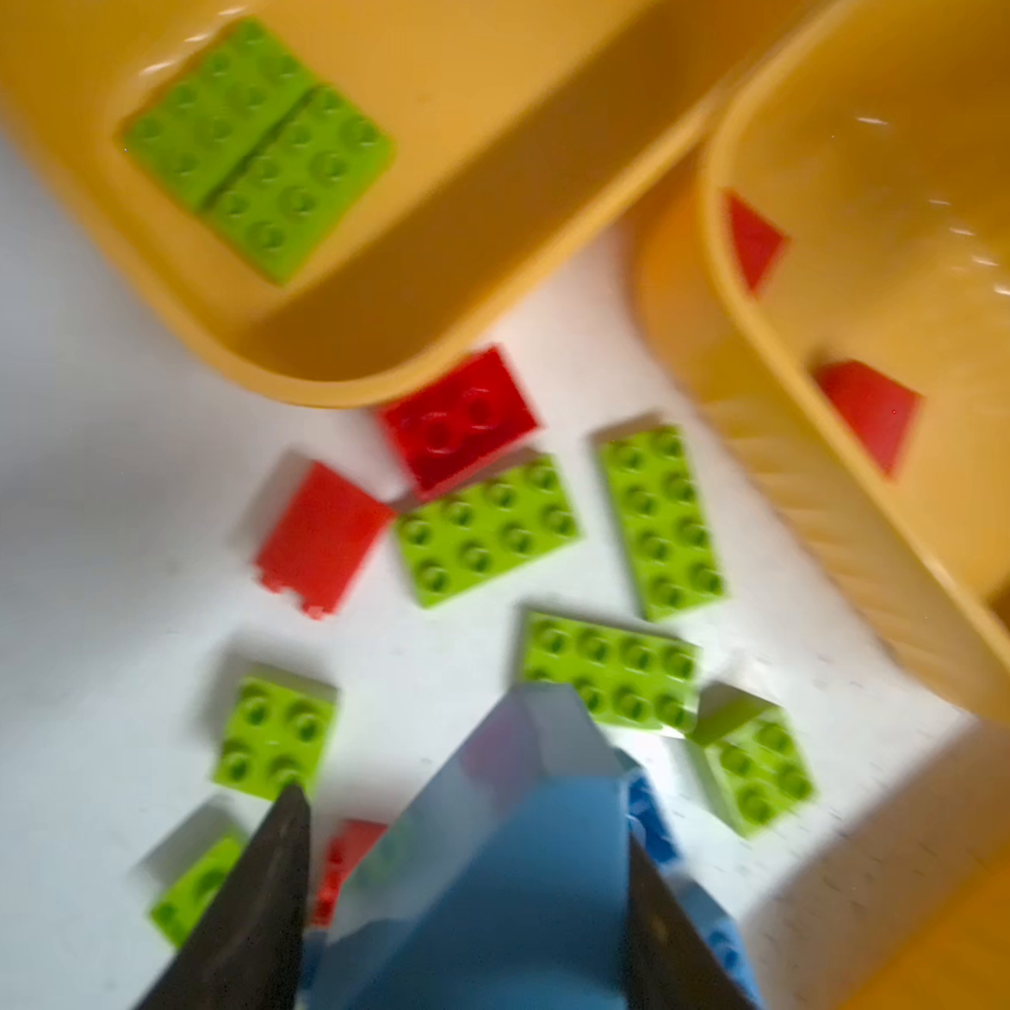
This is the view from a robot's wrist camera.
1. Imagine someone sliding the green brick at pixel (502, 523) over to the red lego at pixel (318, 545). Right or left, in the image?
left
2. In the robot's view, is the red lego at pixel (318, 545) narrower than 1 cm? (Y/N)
N
